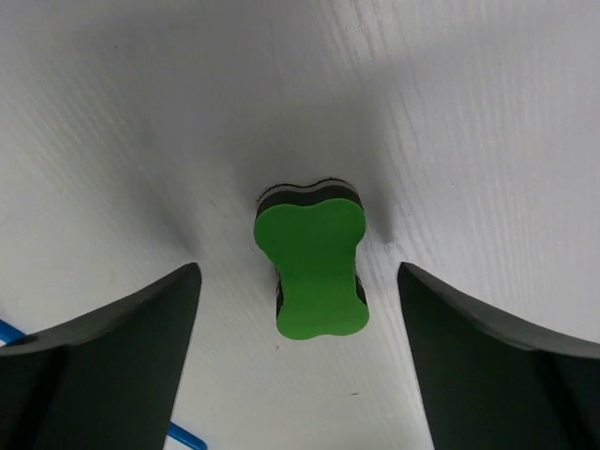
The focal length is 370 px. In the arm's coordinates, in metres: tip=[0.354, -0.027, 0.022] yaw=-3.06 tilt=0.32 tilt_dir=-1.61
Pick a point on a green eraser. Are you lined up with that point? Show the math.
Green eraser: at (309, 227)
Going straight down, the gripper lands at: (297, 273)
Gap right in the picture ≈ 0.005 m
Gap up in the picture ≈ 0.024 m
Picture right, in the arm's axes = (cos(yaw), sin(yaw)) = (cos(-3.06), sin(-3.06)) = (-0.997, -0.082)
Picture up, in the arm's axes = (-sin(yaw), cos(yaw)) = (0.082, -0.997)
Move = gap right × picture right + gap up × picture up = 0.005 × (-0.997, -0.082) + 0.024 × (0.082, -0.997) = (-0.003, -0.024) m
Target = tip + move = (0.354, -0.027) + (-0.003, -0.024) = (0.351, -0.051) m
Distance to move = √((-0.003)² + (-0.024)²) = 0.024 m
Lined up (within 0.02 m)? 0.024 ≥ 0.02, so no
